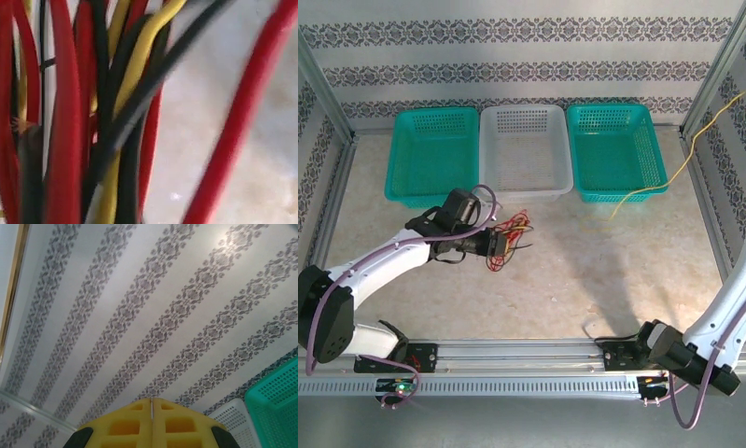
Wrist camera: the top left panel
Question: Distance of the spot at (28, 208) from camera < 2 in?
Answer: No.

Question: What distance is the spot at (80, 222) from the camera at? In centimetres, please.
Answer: Roughly 7.0 cm.

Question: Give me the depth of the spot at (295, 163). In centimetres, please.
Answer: Its depth is about 35.1 cm.

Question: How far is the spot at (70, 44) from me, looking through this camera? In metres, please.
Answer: 0.079 m, roughly.

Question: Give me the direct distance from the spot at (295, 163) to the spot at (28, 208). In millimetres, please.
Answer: Looks like 313 mm.

